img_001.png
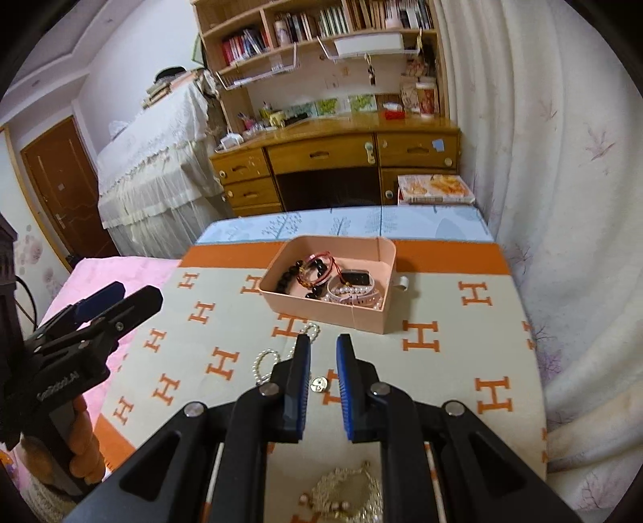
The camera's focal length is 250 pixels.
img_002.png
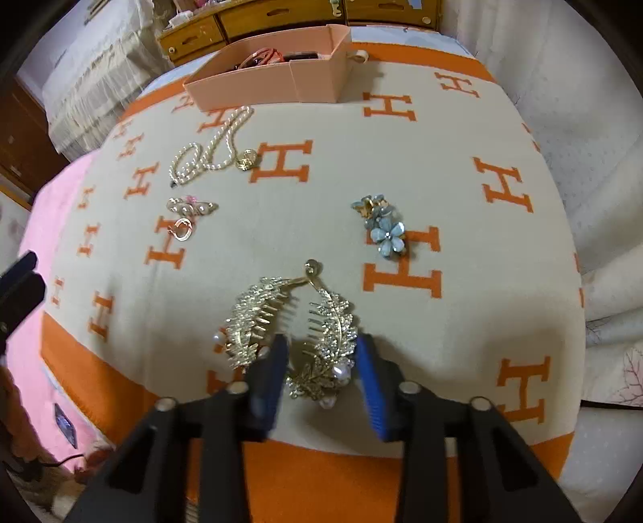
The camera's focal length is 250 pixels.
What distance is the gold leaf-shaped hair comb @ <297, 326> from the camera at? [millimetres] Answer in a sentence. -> I'd say 134mm.
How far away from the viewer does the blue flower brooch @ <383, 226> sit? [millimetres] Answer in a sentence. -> I'd say 129mm.
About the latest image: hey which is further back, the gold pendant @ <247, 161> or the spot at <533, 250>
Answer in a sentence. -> That's the gold pendant @ <247, 161>.
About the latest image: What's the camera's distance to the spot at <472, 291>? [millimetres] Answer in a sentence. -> The camera is 125mm from the spot at <472, 291>.
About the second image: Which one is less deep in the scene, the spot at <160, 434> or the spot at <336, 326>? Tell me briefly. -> The spot at <160, 434>, it seems.
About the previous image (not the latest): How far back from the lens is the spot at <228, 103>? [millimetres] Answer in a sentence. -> It's about 1087mm away.
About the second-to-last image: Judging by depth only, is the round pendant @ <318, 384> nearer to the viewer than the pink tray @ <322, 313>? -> Yes.
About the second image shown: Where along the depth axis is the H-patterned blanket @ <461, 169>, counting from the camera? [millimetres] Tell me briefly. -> 148mm or so.
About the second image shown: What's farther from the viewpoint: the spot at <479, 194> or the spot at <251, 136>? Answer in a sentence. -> It would be the spot at <251, 136>.
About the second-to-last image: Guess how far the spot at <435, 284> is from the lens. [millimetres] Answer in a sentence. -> It's roughly 329mm from the lens.
